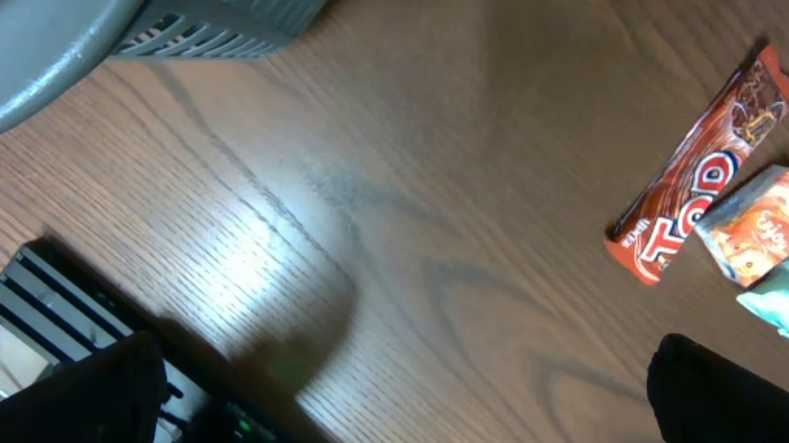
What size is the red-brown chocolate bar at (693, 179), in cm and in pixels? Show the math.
Actual size ≈ 17.1 cm
Edges: (626, 266), (780, 69)
Size in pixels = √((780 - 626)² + (266 - 69)²) = 250 px
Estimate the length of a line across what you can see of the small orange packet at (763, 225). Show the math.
Actual size ≈ 5.3 cm
Edges: (738, 191), (787, 257)
Size in pixels = √((787 - 738)² + (257 - 191)²) = 82 px
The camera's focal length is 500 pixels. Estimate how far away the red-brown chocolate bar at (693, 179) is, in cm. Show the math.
Depth = focal length · actual size / size in pixels = 500 · 17.1 / 250 = 34.2 cm
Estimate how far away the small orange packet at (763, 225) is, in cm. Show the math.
Depth = focal length · actual size / size in pixels = 500 · 5.3 / 82 = 32.3 cm
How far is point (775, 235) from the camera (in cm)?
33.4
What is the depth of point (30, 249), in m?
0.35
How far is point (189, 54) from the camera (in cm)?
23.4
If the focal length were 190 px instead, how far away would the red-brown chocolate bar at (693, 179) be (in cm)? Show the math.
Depth = focal length · actual size / size in pixels = 190 · 17.1 / 250 = 13.0 cm
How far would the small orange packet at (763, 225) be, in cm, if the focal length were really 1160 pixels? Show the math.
Depth = focal length · actual size / size in pixels = 1160 · 5.3 / 82 = 75.0 cm
